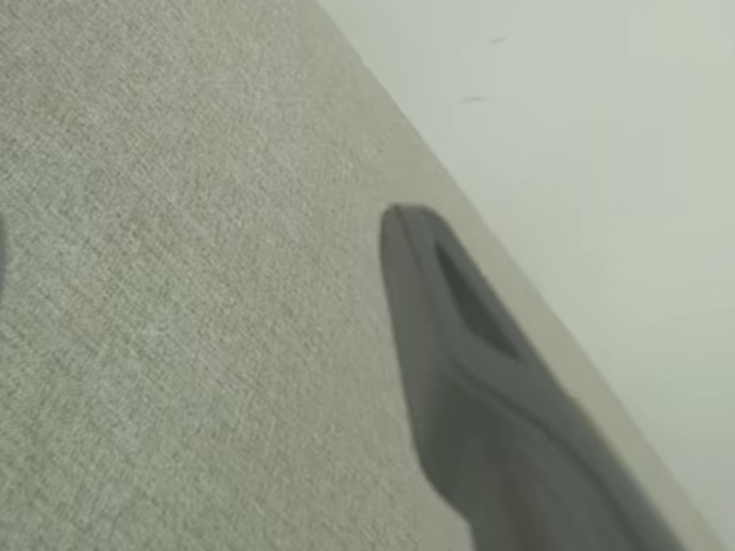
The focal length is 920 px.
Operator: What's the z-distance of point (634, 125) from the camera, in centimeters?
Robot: ~68.7cm.
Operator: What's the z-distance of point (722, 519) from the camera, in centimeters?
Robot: ~92.2cm.
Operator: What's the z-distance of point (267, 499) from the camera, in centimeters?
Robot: ~23.9cm.
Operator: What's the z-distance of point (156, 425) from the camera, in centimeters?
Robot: ~21.4cm.
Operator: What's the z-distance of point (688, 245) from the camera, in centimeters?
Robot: ~74.6cm.
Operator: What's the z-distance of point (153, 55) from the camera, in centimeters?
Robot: ~27.2cm.
